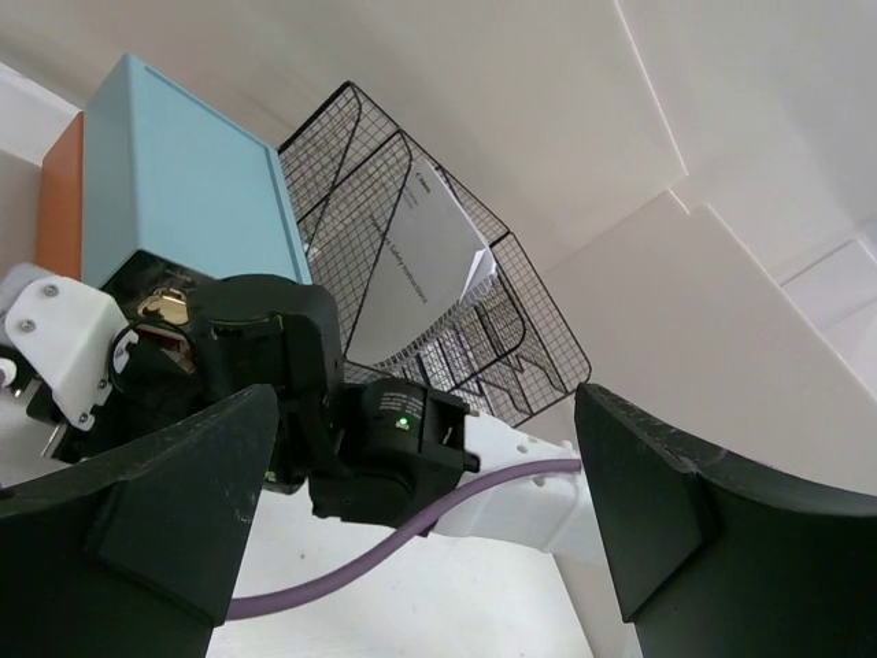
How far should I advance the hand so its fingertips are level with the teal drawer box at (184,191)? 26.2 centimeters
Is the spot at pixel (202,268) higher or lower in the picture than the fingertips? Higher
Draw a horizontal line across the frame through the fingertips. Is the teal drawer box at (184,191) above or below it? Above
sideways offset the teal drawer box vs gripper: Left 19.1 centimeters
